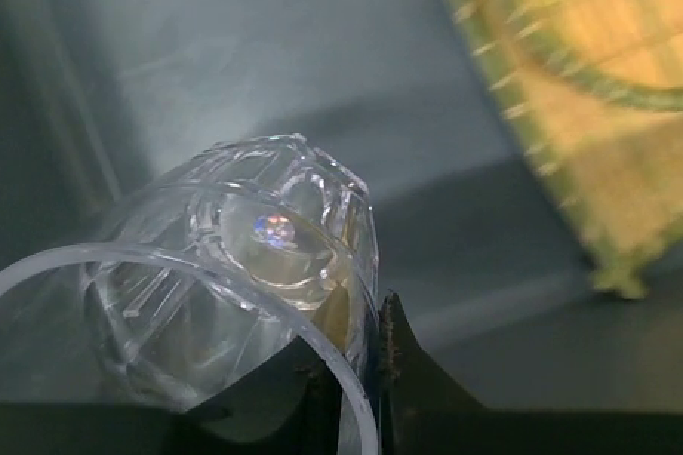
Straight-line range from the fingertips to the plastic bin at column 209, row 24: one hundred sixty-two millimetres.
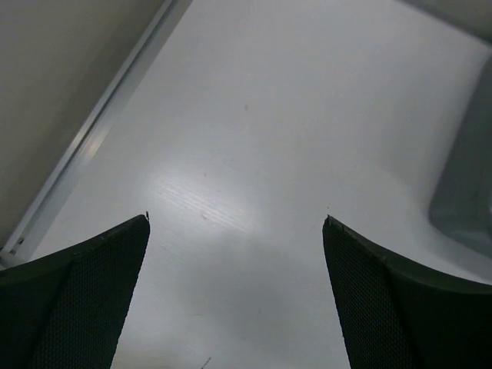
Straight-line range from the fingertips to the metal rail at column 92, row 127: three hundred sixty-nine millimetres.
